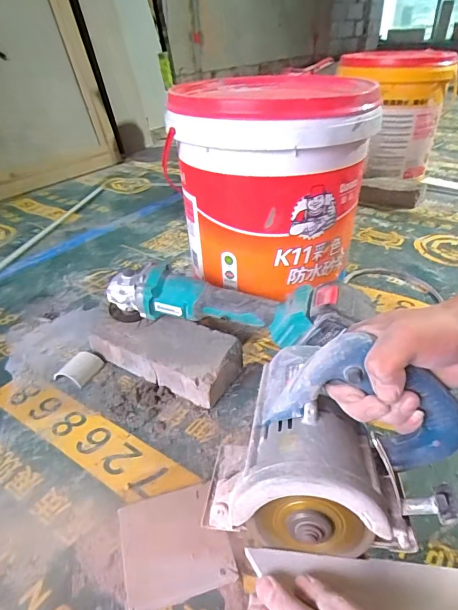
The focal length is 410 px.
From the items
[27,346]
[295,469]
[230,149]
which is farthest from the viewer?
[27,346]

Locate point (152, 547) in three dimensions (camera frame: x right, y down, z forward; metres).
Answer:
(-0.072, 0.228, 0.390)

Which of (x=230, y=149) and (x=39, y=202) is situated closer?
(x=230, y=149)

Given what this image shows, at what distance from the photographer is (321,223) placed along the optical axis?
60.7cm

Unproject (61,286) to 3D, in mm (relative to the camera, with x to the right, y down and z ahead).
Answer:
(-335, -37, 829)

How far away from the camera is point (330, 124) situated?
51.8 cm

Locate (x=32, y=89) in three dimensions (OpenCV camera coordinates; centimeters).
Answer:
(-62.3, -68.5, 131.8)

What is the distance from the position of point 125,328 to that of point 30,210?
0.758 m

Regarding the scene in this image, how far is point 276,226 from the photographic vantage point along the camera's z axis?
0.589m

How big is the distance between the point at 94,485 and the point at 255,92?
685 mm

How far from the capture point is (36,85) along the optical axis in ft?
4.365

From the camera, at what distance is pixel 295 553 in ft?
1.112

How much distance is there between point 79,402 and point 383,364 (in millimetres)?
423

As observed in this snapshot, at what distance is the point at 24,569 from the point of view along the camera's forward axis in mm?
390

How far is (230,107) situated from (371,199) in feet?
2.443

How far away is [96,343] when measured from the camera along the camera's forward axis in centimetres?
62.3

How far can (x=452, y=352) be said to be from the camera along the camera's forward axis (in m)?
0.302

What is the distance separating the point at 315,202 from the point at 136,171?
107.7cm

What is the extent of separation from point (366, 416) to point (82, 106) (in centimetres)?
154.7

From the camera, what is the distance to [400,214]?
110.2 centimetres

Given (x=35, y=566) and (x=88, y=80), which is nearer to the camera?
(x=35, y=566)

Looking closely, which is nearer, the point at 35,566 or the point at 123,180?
the point at 35,566

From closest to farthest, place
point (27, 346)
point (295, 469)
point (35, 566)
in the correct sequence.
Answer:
point (295, 469) < point (35, 566) < point (27, 346)
